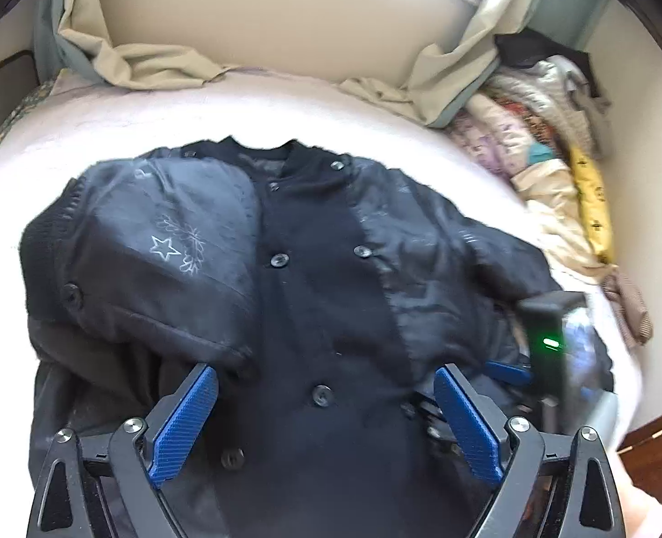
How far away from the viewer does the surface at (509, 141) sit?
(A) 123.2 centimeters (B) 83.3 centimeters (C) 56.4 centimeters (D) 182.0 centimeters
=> (C) 56.4 centimeters
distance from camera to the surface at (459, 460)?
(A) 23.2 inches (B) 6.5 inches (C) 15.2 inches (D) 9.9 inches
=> (B) 6.5 inches
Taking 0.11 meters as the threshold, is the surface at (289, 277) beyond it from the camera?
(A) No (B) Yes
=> (B) Yes
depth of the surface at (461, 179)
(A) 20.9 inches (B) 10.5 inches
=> (A) 20.9 inches
